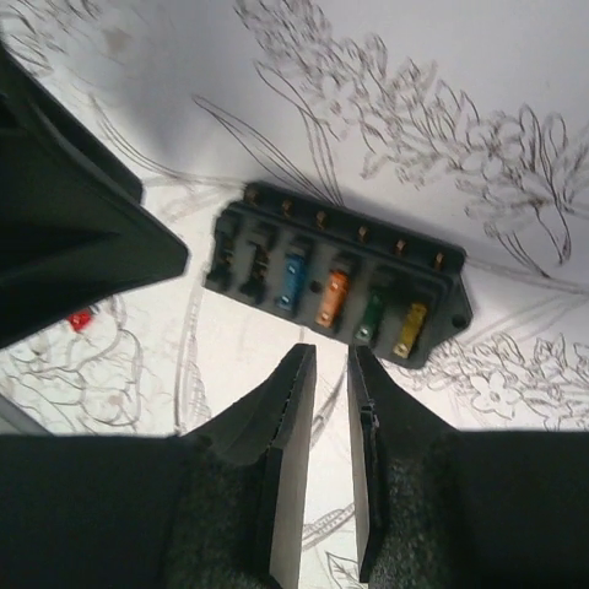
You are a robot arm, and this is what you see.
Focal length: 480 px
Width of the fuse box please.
About 0.048 m.
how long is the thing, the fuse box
Around 0.105 m long.
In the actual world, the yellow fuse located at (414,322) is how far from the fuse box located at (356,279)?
Somewhere around 0.025 m.
